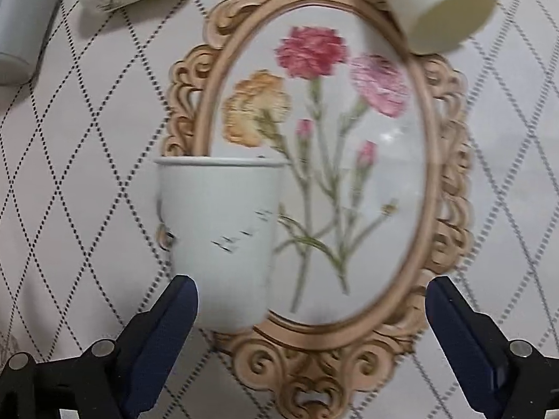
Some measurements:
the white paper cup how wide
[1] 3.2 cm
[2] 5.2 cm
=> 2
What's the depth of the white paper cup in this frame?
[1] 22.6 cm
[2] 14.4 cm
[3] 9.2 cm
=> 2
